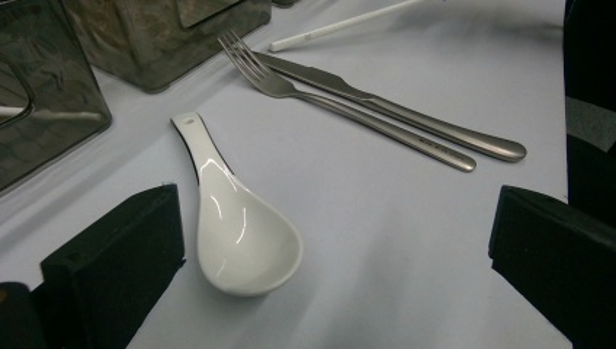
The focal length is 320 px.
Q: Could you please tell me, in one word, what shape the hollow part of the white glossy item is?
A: Oval
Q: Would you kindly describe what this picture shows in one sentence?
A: A white spoon, a metal fork and a metal knife lie on a pale table between two dark gripper fingers, with see-through dark containers behind them.
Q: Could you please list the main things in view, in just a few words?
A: Spoon, fork, knife, dark containers, white stick, gripper fingers
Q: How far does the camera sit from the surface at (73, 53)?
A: about 6.2in
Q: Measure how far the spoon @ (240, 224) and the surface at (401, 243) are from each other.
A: about 3.3in
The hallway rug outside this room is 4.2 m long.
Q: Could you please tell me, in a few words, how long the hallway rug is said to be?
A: 4.2 m
